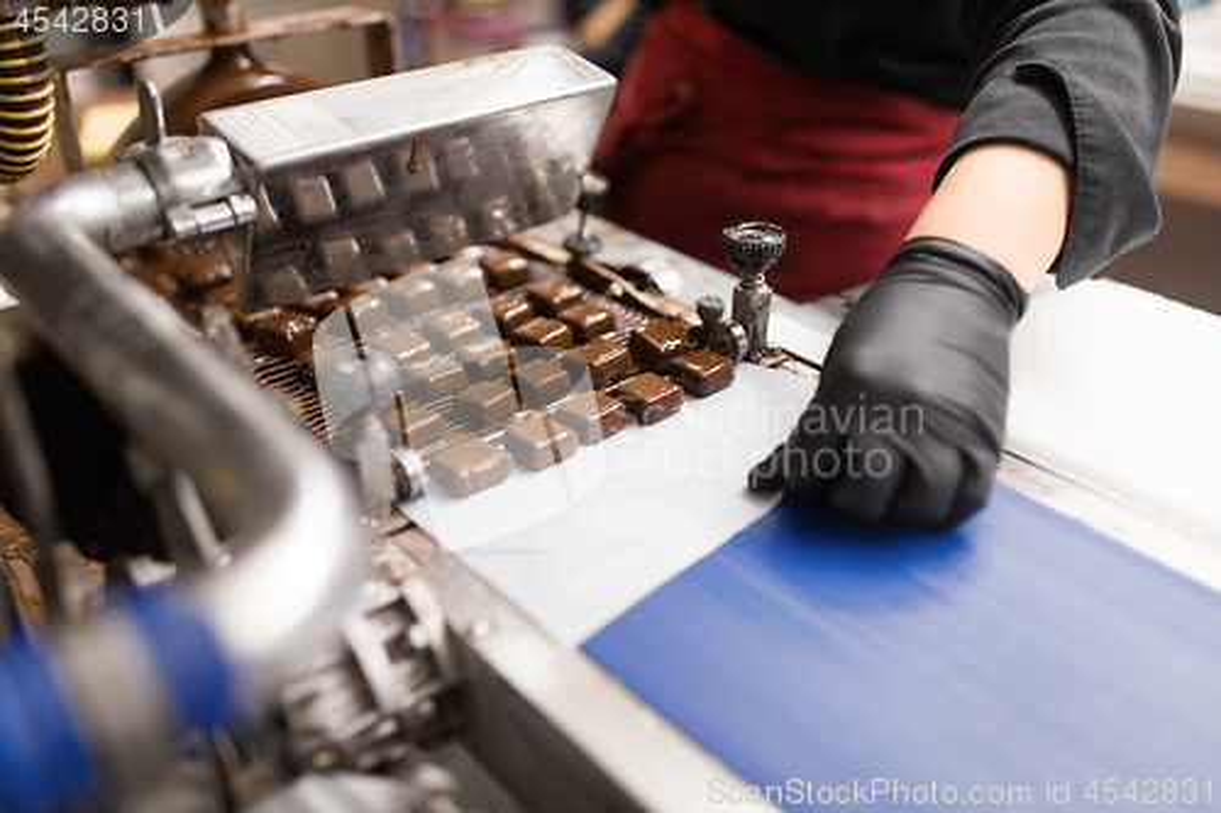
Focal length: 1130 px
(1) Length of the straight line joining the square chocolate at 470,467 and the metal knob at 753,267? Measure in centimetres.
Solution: 17.9 centimetres.
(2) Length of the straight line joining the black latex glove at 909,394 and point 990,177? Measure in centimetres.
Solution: 13.9 centimetres.
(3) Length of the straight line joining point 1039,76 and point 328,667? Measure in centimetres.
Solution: 43.4 centimetres.
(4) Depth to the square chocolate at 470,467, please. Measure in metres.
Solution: 0.503 metres.
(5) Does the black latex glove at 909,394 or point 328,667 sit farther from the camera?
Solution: The black latex glove at 909,394.
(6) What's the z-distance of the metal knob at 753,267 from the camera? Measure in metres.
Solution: 0.570 metres.
